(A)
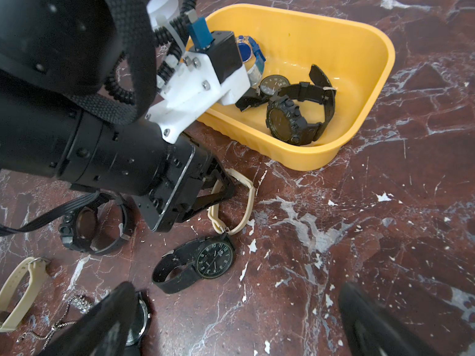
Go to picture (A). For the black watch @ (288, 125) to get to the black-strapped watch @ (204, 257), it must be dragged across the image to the left.
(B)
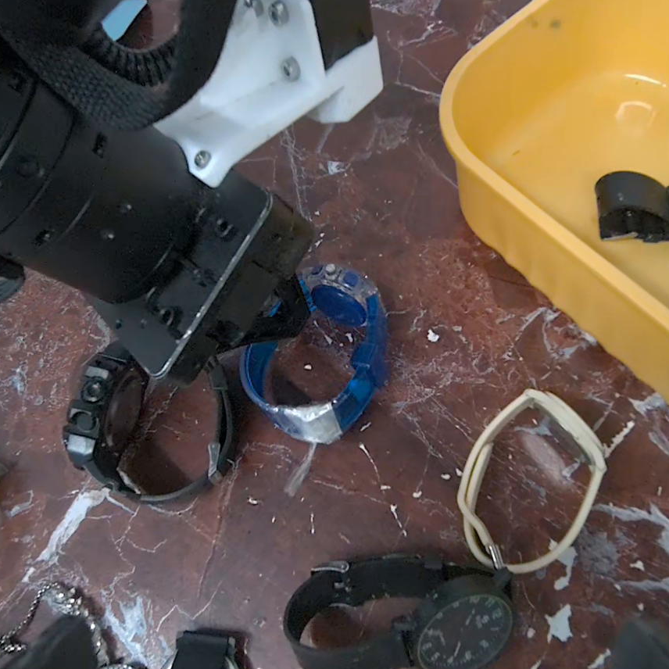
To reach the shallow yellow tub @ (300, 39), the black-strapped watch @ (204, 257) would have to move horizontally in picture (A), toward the right.
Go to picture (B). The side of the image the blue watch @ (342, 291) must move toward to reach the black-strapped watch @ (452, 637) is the right.
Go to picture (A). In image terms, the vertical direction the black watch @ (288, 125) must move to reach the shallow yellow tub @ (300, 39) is up.
